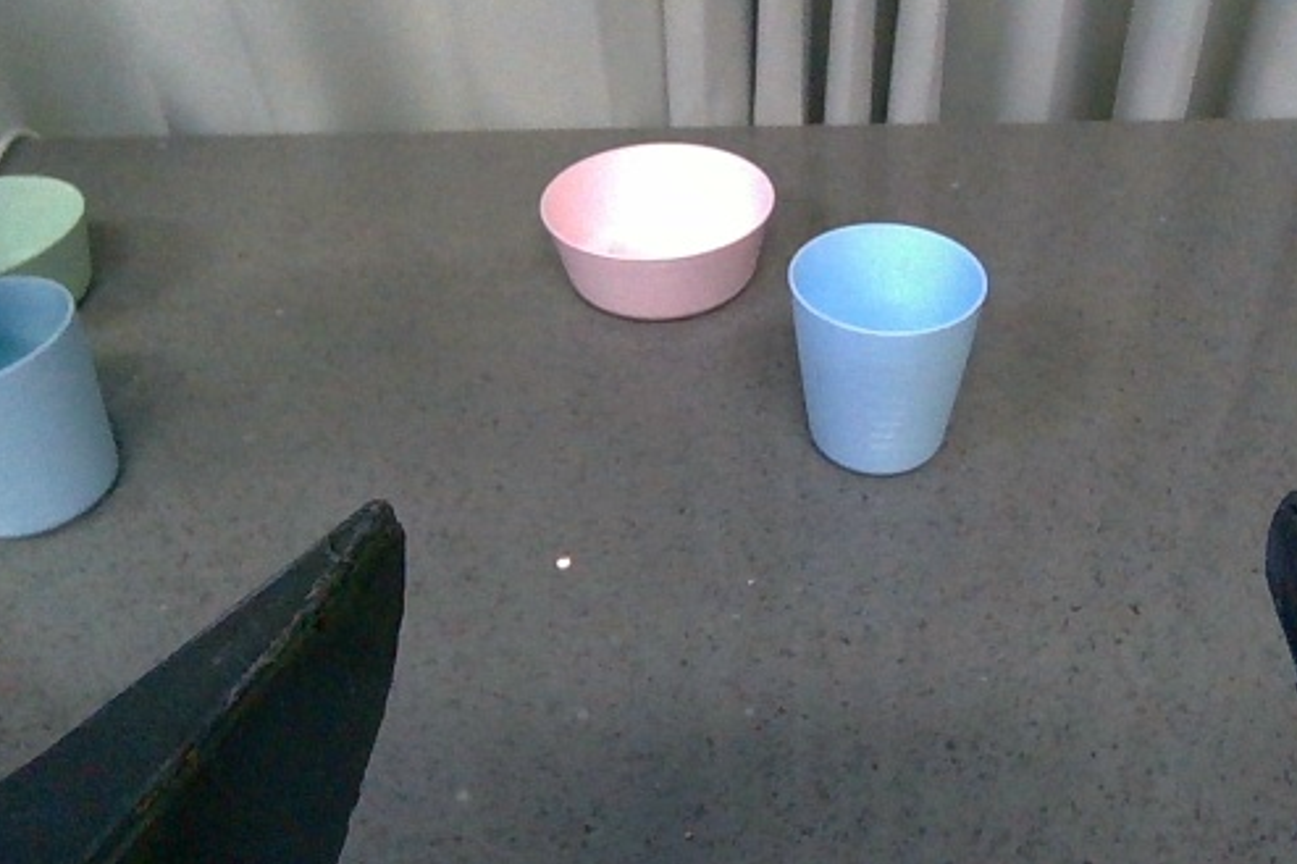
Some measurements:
### What gripper opening do I need for the cup near (888, 292)?
Approximately 6cm.

### I'd like the real length of the cup near (888, 292), please.
Maybe 10cm.

### Tell me how far into the scene the mint-green bowl near (19, 224) sits, measured from the camera.
About 57cm.

